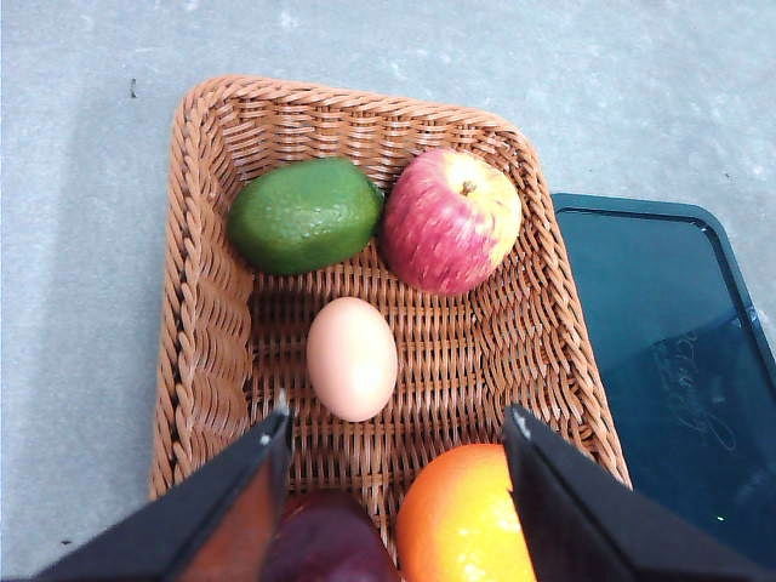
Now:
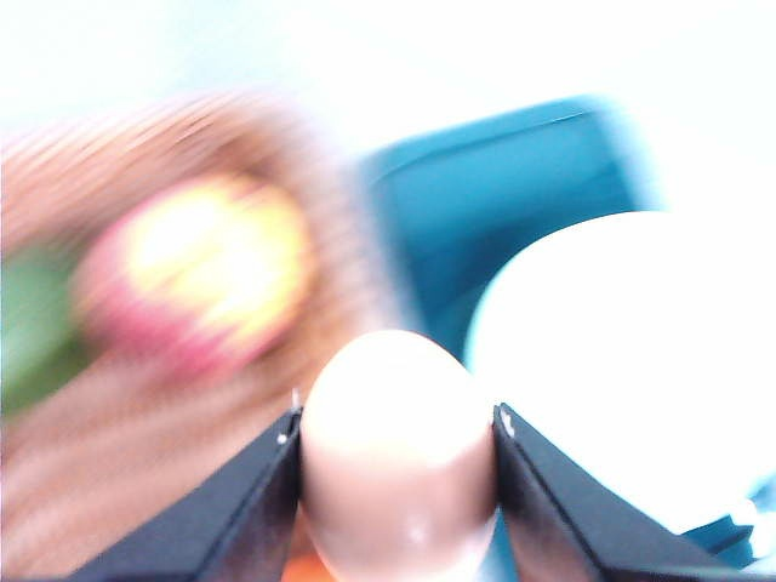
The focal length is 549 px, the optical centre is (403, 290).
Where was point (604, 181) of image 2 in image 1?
[707, 269]
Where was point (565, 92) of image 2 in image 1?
[681, 202]
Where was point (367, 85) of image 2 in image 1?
[544, 154]
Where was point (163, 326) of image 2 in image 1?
[449, 224]
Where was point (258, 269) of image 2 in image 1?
[512, 211]
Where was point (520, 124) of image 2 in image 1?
[650, 211]
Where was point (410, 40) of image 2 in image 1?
[576, 136]
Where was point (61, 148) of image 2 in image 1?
[387, 106]
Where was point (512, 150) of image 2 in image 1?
[642, 227]
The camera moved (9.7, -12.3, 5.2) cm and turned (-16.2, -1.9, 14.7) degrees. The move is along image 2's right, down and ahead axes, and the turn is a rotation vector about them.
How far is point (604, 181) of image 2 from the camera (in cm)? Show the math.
Match in image 1: (707, 269)
Lens distortion: small
With the camera's turn undone = (707, 269) rotated by (16.2, 1.9, -14.7) degrees = (717, 18)
Shift in y = 18 - 181 = -163 px
Pixels from centre = 18 - 290 = -272 px
Depth = (focal length * move down - pixels from centre * move ahead) / shift = (549 * (-12.3) - (-272) * 5.2) / (-163) = (-6752.7 - (-1414.4)) / (-163) = -5338.3 / (-163) = 32.8 cm
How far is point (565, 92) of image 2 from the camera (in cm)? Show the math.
Match in image 1: (681, 202)
Lens distortion: small
With the camera's turn undone = (681, 202) rotated by (16.2, 1.9, -14.7) degrees = (680, -54)
Shift in y = -54 - 92 = -146 px
Pixels from centre = -54 - 290 = -344 px
Depth = (focal length * move down - pixels from centre * move ahead) / shift = (549 * (-12.3) - (-344) * 5.2) / (-146) = (-6752.7 - (-1788.8)) / (-146) = -4963.9 / (-146) = 34.0 cm
